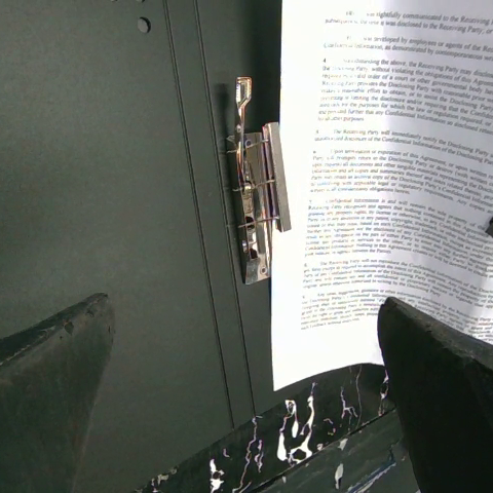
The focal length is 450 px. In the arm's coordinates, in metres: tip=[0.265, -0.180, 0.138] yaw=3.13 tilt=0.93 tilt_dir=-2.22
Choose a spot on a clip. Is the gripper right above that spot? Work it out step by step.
Clip: at (261, 204)
Going straight down, the gripper lands at: (108, 252)
Offset right in the image: about 0.096 m
Offset up in the image: about 0.022 m
Image right, in the arm's axes = (cos(yaw), sin(yaw)) = (cos(3.13), sin(3.13)) = (-1.000, 0.012)
Image up, in the arm's axes = (-sin(yaw), cos(yaw)) = (-0.012, -1.000)
Move = offset right * image right + offset up * image up = 0.096 * (-1.000, 0.012) + 0.022 * (-0.012, -1.000) = (-0.096, -0.021) m
Target = tip + move = (0.265, -0.180) + (-0.096, -0.021) = (0.169, -0.201) m
Distance to move = sqrt((-0.096)^2 + (-0.021)^2) = 0.098 m
Lined up (within 0.02 m)? 0.098 >= 0.02, so no
